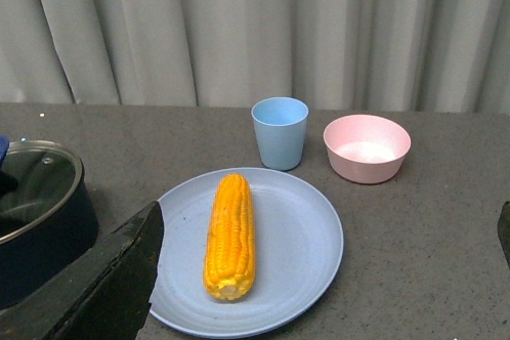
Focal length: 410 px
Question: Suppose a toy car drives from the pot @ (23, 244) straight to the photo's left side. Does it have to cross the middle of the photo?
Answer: no

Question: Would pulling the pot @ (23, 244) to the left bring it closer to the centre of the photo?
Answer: no

